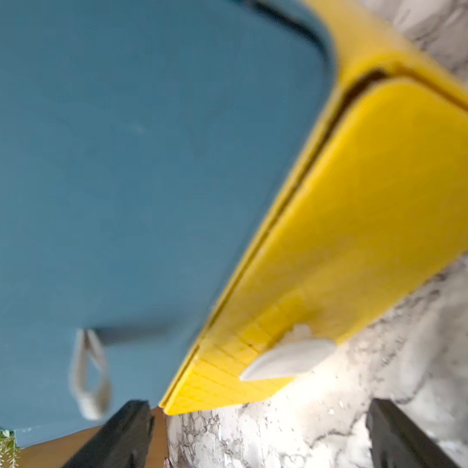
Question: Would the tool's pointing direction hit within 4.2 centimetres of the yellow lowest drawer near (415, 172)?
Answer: no

